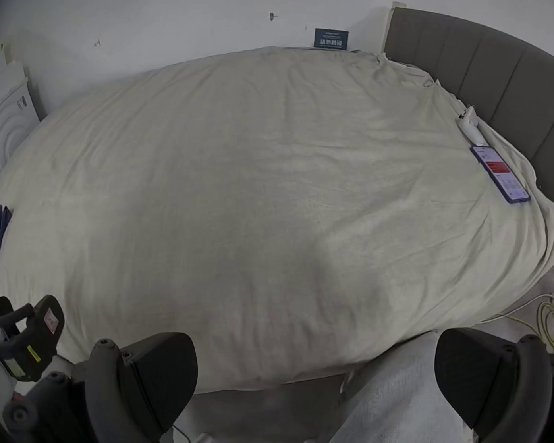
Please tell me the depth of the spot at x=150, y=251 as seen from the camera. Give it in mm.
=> 247
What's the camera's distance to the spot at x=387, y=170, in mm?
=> 307
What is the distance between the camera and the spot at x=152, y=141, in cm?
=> 38.3
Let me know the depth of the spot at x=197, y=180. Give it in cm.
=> 31.2
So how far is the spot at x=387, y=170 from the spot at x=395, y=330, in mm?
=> 230
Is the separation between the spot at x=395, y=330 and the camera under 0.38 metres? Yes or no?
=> Yes
